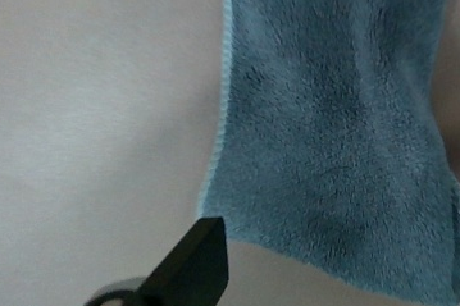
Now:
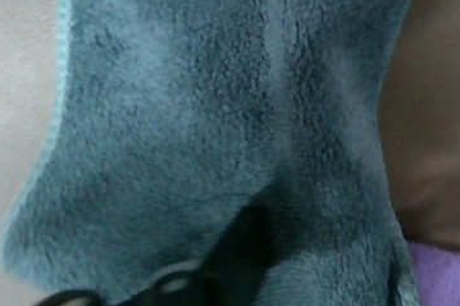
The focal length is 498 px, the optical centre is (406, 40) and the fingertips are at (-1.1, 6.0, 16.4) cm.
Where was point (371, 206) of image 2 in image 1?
[435, 154]
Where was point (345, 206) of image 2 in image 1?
[420, 156]
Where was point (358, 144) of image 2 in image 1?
[423, 117]
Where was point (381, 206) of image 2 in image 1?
[442, 156]
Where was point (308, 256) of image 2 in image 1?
[398, 196]
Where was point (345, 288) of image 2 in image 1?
[425, 211]
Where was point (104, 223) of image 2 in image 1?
[260, 194]
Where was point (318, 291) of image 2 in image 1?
[407, 218]
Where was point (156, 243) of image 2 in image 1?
[295, 204]
